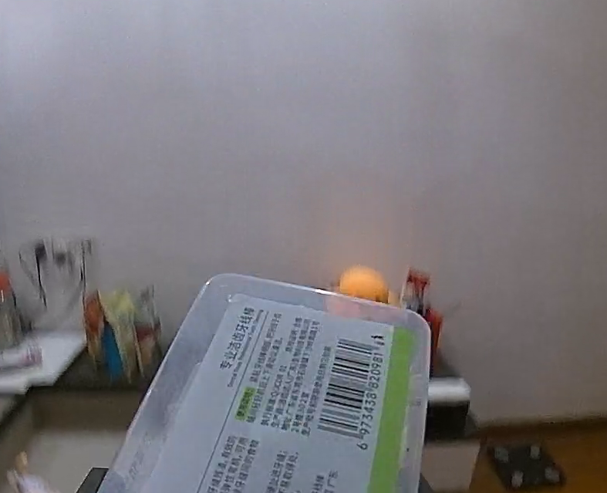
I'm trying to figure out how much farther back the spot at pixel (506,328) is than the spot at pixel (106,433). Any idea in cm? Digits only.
113
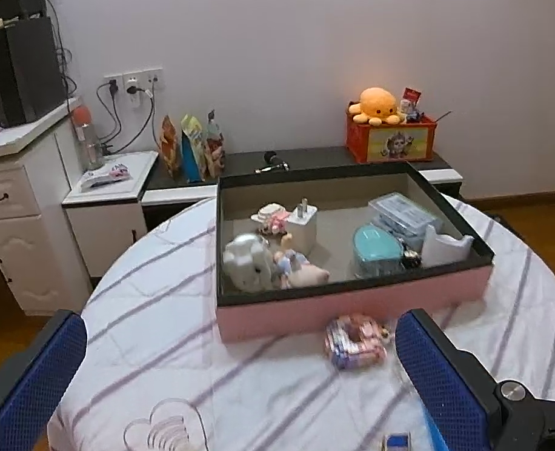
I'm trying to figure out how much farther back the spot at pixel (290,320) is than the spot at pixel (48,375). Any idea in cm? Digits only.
25
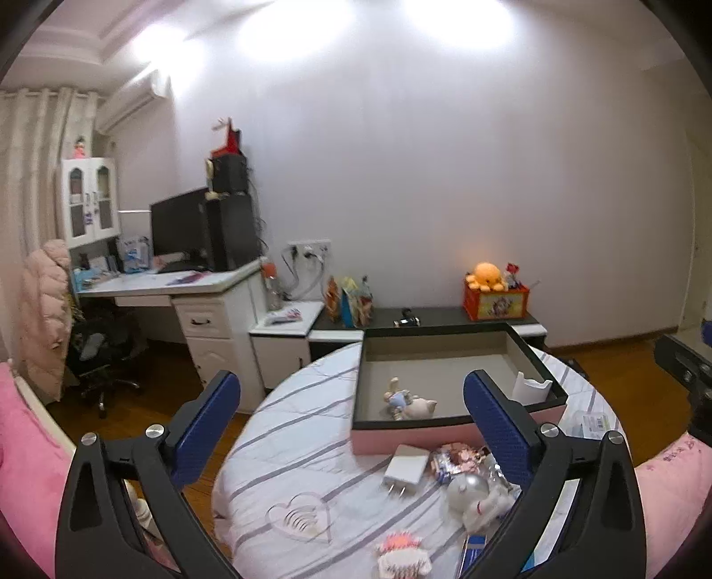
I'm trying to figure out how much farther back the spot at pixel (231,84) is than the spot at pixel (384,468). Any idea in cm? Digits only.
97
